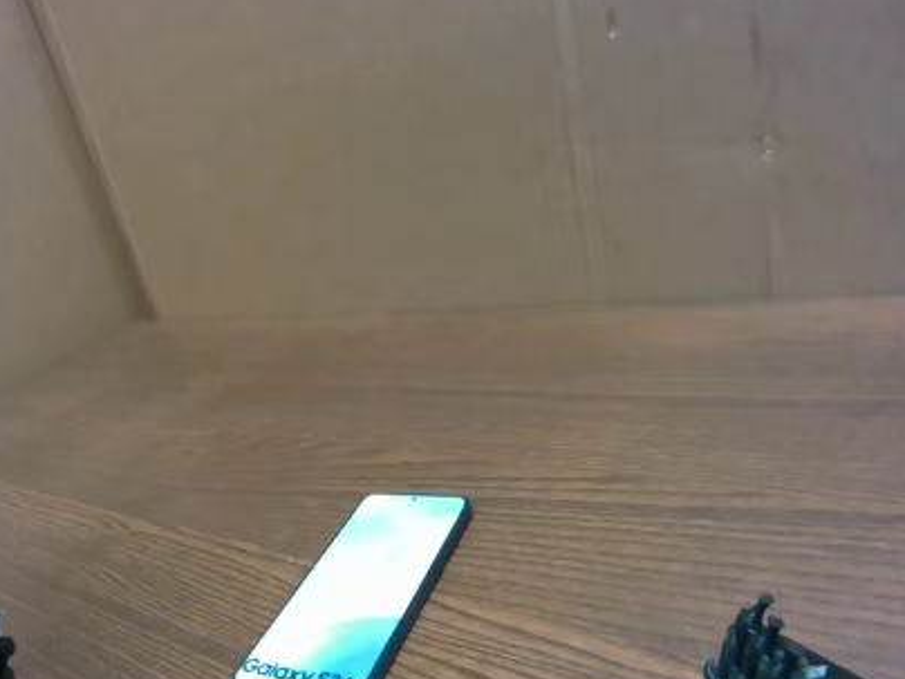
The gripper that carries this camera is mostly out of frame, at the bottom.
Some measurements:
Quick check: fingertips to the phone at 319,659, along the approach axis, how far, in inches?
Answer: 7.7in
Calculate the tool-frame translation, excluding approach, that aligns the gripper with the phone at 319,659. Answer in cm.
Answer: 2.4cm left and 19.5cm down
